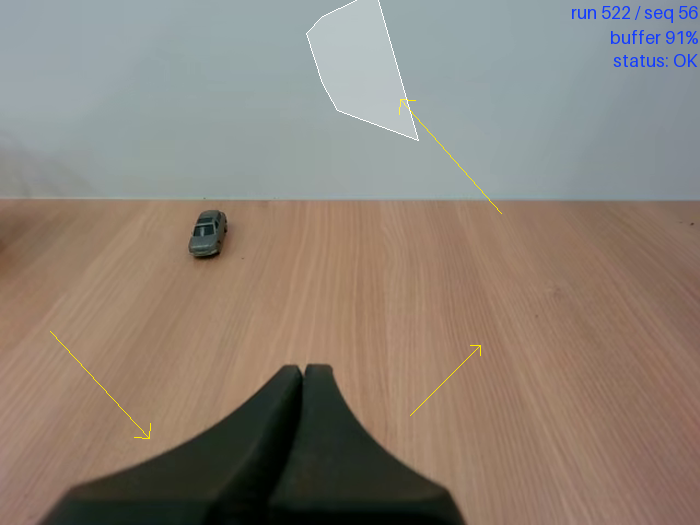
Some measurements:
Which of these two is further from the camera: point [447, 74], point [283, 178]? Point [283, 178] is deeper.
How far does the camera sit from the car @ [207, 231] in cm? Maybe 39.6 centimetres.
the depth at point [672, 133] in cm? It's 44.1 centimetres away.
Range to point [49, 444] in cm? 23.9 centimetres or so.
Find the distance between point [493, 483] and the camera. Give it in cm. Point [493, 483] sits about 22.0 centimetres away.
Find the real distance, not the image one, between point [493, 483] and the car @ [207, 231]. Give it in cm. My estimate is 31.1 centimetres.
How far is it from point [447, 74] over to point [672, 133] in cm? It comes to 25.0 centimetres.
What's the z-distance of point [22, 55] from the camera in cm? It's about 40.5 centimetres away.
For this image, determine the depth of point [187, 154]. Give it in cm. 46.2 centimetres, roughly.
